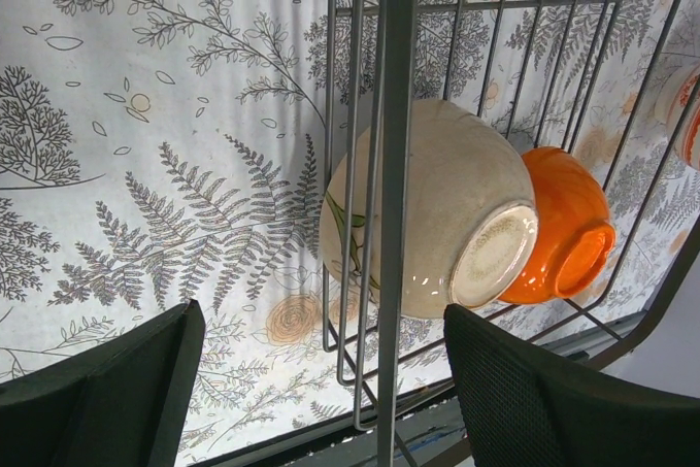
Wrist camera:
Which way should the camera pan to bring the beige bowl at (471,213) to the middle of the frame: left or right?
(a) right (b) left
(a) right
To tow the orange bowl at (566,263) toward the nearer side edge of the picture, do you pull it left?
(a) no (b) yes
(a) no
